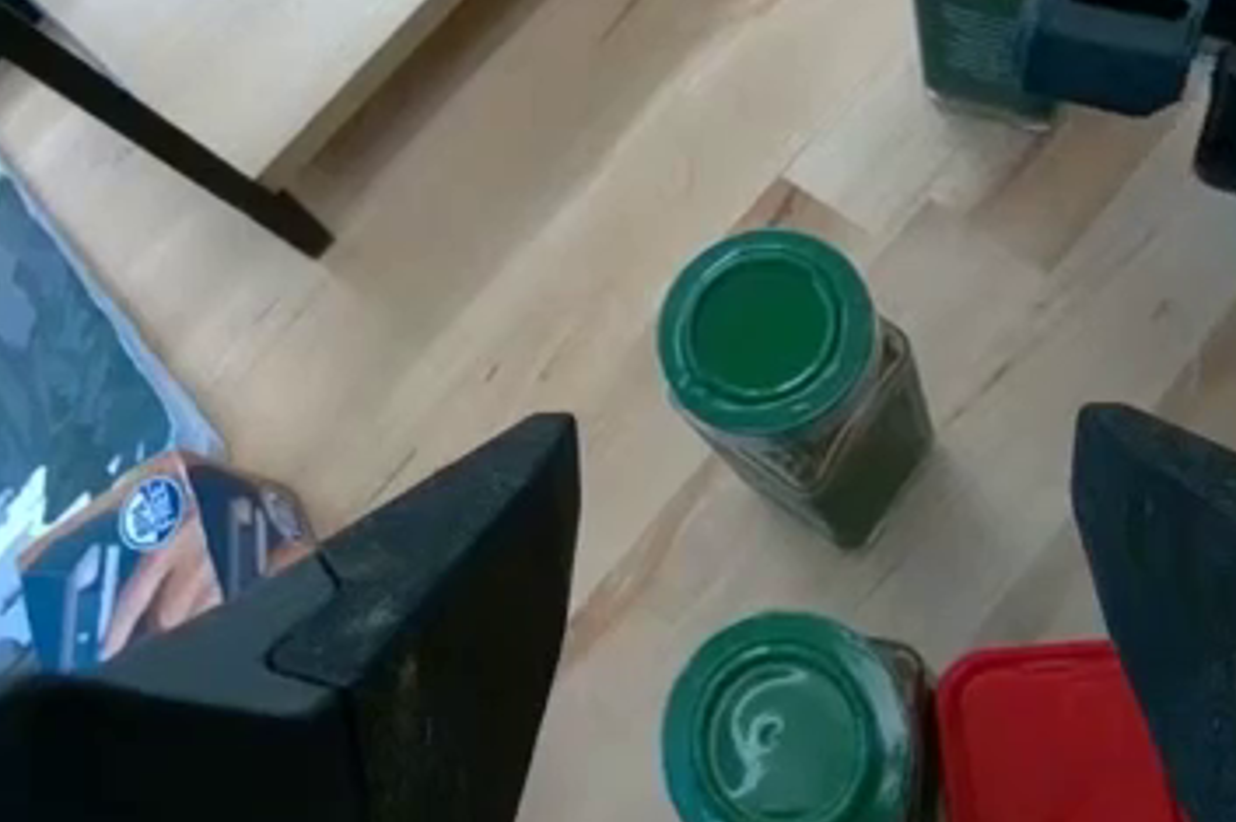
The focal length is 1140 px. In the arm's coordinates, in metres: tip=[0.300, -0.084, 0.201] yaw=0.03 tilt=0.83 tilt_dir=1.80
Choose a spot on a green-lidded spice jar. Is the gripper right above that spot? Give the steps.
Green-lidded spice jar: at (789, 365)
Where the gripper would land: (902, 645)
Error right in the image ≈ -0.016 m
Error up in the image ≈ 0.051 m
Image right, in the arm's axes = (cos(yaw), sin(yaw)) = (cos(0.03), sin(0.03)) = (1.000, 0.030)
Image up, in the arm's axes = (-sin(yaw), cos(yaw)) = (-0.030, 1.000)
Move = error right * image right + error up * image up = -0.016 * (1.000, 0.030) + 0.051 * (-0.030, 1.000) = (-0.018, 0.051) m
Goal = tip + move = (0.300, -0.084) + (-0.018, 0.051) = (0.282, -0.033) m
Length of the move = sqrt((-0.018)^2 + 0.051^2) = 0.054 m
Lined up (within 0.02 m)? 0.054 >= 0.02, so no
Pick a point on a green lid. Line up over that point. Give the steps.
Green lid: at (789, 722)
Where the gripper would land: (902, 645)
Error right in the image ≈ -0.019 m
Error up in the image ≈ -0.015 m
Image right, in the arm's axes = (cos(yaw), sin(yaw)) = (cos(0.03), sin(0.03)) = (1.000, 0.030)
Image up, in the arm's axes = (-sin(yaw), cos(yaw)) = (-0.030, 1.000)
Move = error right * image right + error up * image up = -0.019 * (1.000, 0.030) + (-0.015) * (-0.030, 1.000) = (-0.019, -0.016) m
Goal = tip + move = (0.300, -0.084) + (-0.019, -0.016) = (0.281, -0.100) m
Length of the move = sqrt((-0.019)^2 + (-0.016)^2) = 0.025 m
Already lined up (within 0.02 m)? 0.025 >= 0.02, so no
